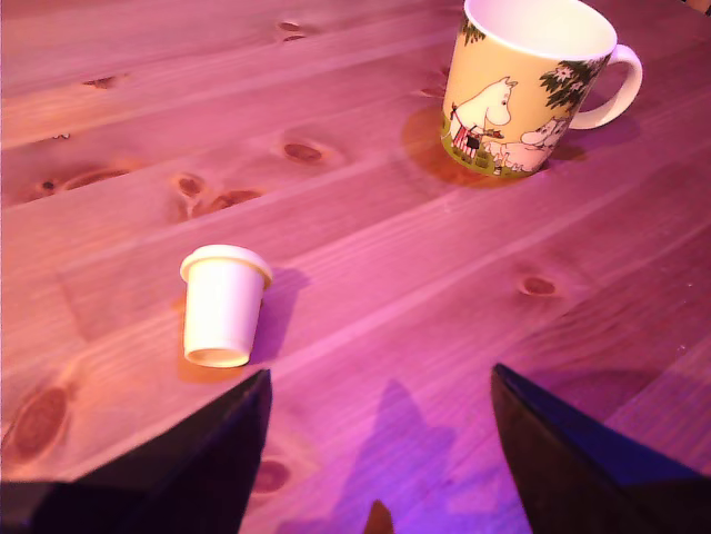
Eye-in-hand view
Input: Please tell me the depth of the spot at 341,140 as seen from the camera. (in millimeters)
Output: Depth: 321 mm.
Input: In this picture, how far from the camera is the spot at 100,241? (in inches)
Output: It's about 9.7 in away.
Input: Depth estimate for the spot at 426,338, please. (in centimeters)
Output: Approximately 23.5 cm.
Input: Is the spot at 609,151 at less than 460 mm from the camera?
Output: yep
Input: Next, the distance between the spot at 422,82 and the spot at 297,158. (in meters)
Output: I'd say 0.134 m.
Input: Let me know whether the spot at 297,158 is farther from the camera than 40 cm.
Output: nope
